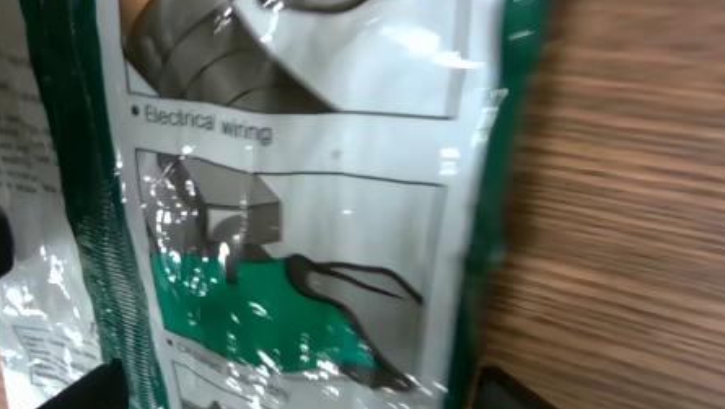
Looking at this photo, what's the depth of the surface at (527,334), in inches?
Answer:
~3.9 in
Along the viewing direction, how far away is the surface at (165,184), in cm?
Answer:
~9.4 cm
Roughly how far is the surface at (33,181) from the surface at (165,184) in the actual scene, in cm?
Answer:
~4.2 cm
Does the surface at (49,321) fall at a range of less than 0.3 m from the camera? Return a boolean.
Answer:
true
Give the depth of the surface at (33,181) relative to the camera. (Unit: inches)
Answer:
~4.4 in
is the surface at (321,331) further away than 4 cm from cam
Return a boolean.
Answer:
true
